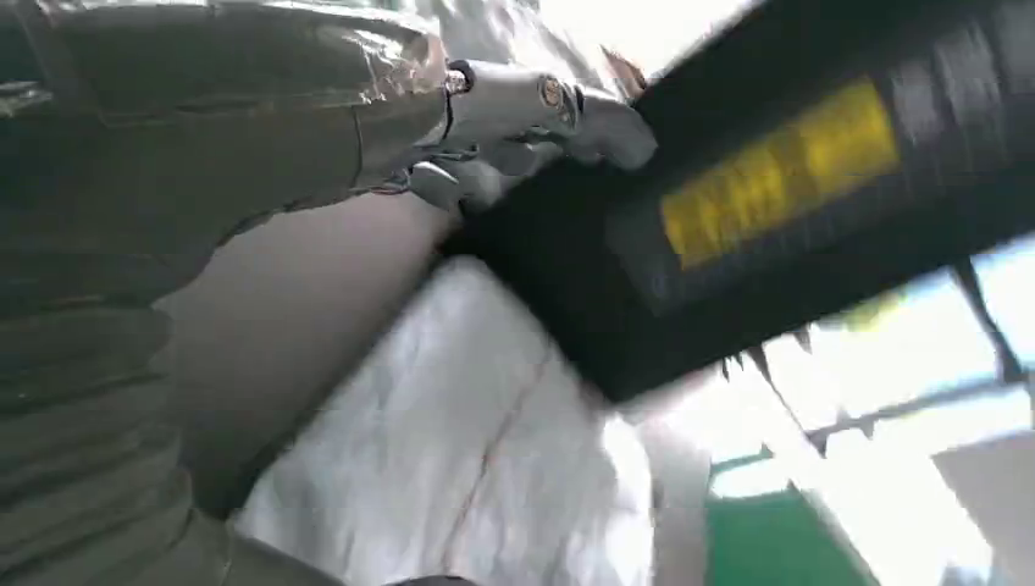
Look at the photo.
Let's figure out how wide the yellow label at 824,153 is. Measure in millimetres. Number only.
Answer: 35
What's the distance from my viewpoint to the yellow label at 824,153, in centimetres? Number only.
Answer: 20.7
